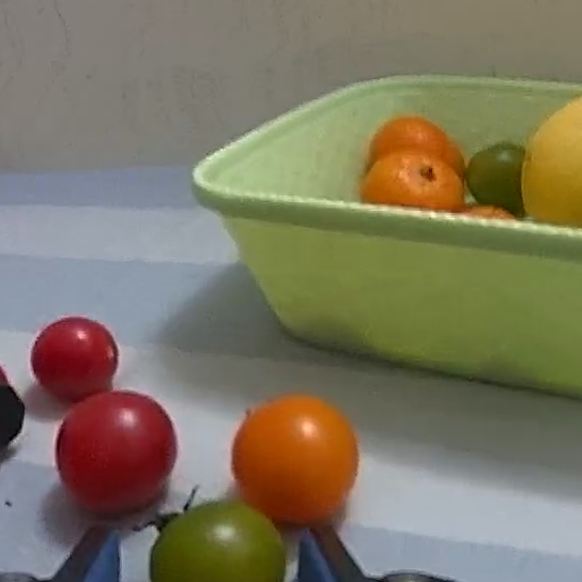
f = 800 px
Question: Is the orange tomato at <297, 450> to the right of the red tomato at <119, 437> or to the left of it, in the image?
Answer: Right.

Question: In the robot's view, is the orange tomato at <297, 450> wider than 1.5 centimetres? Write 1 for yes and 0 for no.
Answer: 1

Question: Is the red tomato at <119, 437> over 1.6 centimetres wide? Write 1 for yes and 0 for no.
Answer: 1

